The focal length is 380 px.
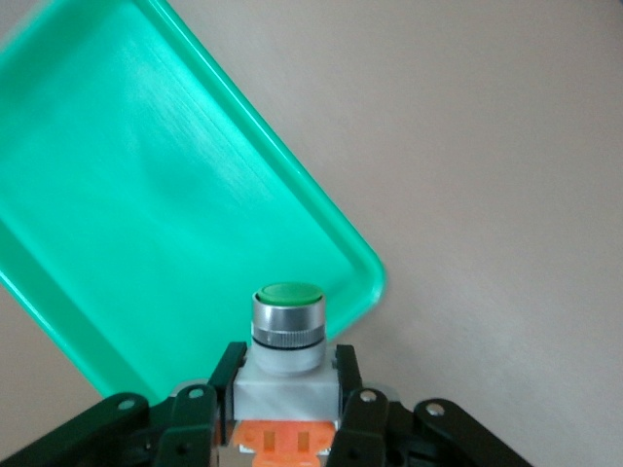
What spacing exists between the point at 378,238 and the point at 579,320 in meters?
0.185

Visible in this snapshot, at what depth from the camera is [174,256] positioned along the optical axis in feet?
1.060

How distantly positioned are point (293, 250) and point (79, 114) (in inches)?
8.34

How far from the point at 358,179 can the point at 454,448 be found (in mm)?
239

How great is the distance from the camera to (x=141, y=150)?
12.36 inches

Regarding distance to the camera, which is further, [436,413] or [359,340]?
[359,340]

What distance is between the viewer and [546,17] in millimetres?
290

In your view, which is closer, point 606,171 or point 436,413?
point 436,413

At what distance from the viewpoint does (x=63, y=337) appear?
0.314m

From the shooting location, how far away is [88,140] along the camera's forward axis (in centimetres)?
31.4

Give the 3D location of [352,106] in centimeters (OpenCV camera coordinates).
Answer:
(3.1, -10.6, 30.4)

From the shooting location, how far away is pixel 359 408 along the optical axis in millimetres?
110

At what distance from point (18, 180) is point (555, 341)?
0.479m

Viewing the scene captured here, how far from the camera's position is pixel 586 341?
0.318 m

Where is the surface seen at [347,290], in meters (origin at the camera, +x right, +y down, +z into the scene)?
(0.027, 0.044, 0.315)

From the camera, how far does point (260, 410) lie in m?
0.128

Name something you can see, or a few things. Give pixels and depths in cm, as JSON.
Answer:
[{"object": "green-capped button", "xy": [288, 331], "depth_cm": 13.1}]

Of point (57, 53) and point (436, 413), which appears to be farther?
point (57, 53)
